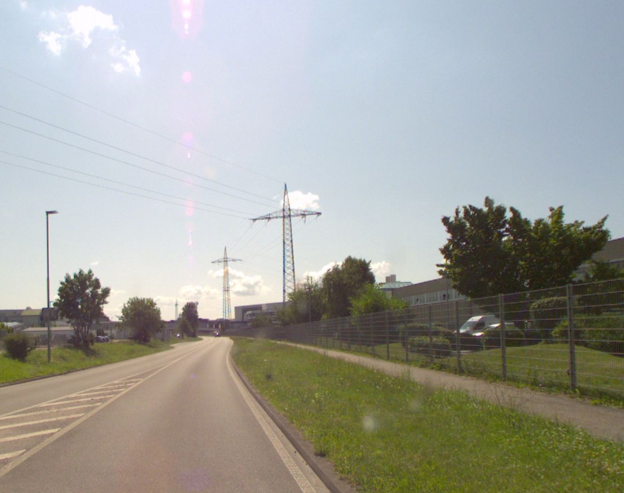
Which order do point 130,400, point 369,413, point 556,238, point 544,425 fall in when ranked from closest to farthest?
1. point 544,425
2. point 369,413
3. point 130,400
4. point 556,238

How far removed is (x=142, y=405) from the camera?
33.6ft

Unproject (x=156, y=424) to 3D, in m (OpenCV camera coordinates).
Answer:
(-2.61, 2.93, 8.04)

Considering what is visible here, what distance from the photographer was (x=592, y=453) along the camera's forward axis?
5.33 meters

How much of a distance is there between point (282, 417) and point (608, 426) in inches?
174

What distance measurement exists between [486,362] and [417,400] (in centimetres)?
710

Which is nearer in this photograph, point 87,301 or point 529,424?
point 529,424

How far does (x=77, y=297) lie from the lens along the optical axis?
126 ft

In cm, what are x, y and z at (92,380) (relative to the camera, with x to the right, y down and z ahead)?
(-792, 470, 1693)

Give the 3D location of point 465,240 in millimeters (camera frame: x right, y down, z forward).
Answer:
(8068, -79, 32033)

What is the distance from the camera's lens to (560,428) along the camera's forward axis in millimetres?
6990

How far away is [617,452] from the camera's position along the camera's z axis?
5.67m

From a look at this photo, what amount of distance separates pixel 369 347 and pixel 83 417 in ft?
61.6

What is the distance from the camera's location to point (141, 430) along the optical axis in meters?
7.44

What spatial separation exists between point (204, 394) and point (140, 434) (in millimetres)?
5100

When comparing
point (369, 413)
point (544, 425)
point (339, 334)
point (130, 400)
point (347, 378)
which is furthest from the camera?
point (339, 334)

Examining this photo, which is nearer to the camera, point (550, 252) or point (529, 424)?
point (529, 424)

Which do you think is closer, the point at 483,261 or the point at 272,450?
the point at 272,450

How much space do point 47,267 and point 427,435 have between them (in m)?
23.8

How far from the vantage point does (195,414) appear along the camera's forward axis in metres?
9.13

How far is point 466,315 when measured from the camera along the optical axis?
1537 centimetres

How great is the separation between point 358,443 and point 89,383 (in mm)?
12330

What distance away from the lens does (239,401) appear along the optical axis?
10899 millimetres
